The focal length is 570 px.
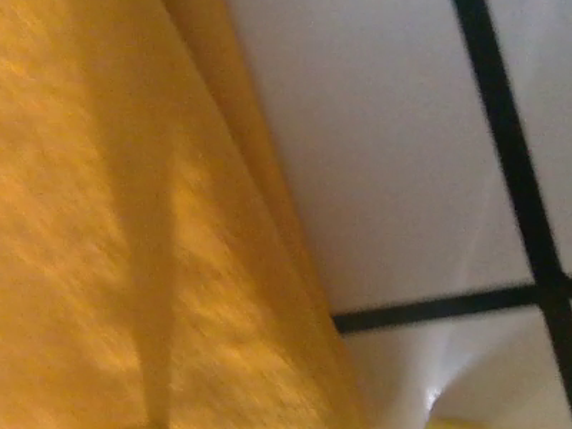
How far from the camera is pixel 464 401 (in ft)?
0.287

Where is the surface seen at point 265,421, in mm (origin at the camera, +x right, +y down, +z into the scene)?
(-3, 35, 93)

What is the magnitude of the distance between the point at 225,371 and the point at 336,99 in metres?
0.048

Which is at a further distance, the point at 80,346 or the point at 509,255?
the point at 80,346

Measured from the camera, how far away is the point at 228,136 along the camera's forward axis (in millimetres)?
86

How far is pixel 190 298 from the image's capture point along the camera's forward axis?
9.3 centimetres

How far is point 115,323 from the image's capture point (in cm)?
10.0

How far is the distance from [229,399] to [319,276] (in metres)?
0.026

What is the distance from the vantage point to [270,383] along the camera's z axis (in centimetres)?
9.2

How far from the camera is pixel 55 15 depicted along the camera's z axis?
0.294ft

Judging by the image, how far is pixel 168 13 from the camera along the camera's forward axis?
86mm

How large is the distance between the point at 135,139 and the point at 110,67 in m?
0.011

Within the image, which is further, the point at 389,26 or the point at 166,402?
the point at 166,402

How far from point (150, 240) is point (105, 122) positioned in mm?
20

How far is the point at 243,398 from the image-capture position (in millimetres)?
94

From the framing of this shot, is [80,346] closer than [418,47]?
No

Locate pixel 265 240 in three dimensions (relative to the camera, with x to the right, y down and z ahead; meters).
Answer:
(-0.003, 0.004, 0.088)

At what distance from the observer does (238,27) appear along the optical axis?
84mm

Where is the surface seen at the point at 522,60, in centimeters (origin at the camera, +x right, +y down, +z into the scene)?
(2.9, -1.9, 7.0)

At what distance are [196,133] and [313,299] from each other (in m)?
0.032

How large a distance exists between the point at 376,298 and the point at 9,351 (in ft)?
0.242
